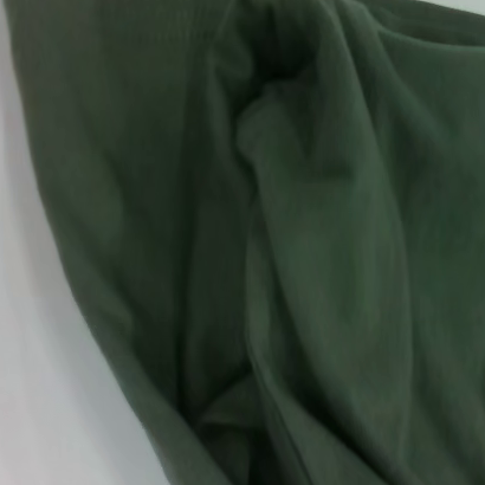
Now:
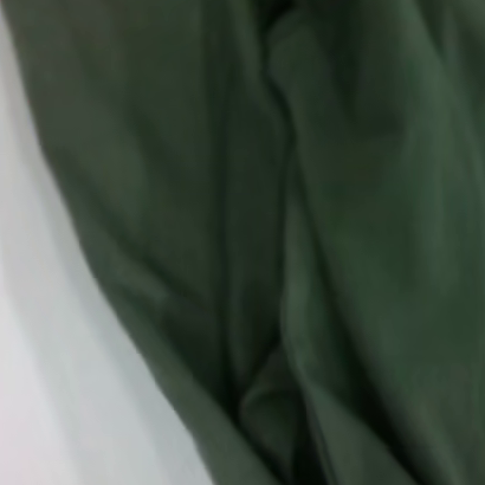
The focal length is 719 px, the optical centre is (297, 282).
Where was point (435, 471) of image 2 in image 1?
out of view
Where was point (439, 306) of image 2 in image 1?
out of view
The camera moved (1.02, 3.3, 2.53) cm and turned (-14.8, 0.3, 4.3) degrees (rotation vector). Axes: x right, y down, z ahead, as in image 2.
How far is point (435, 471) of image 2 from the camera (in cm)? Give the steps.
Same point in image 1: out of view, so can't triangulate
Depth by eye: about 20.1 cm
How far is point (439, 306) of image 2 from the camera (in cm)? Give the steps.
Same point in image 1: out of view, so can't triangulate
Depth by eye: about 20.3 cm
